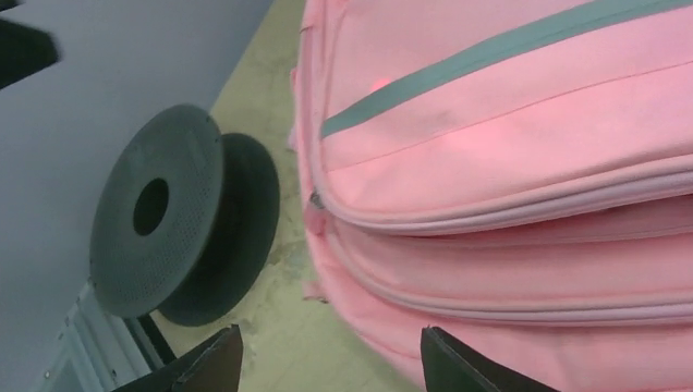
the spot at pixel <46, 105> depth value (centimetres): 45.5
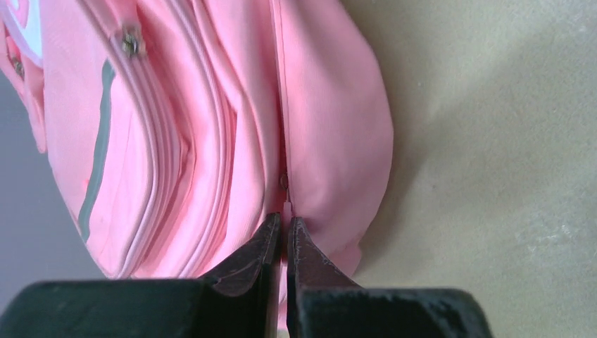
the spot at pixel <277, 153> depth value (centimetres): 14.4
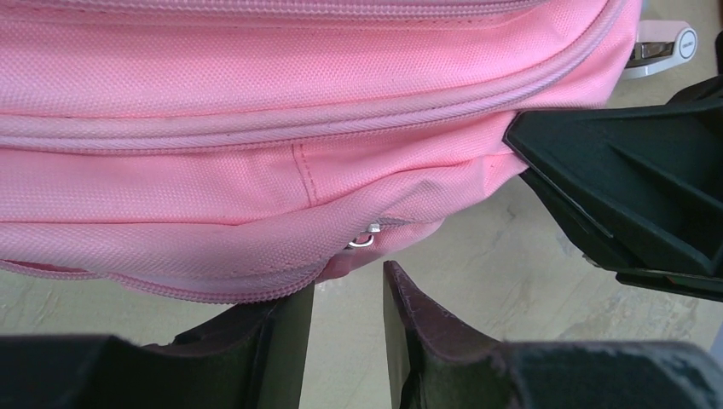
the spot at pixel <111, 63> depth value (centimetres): 8.3
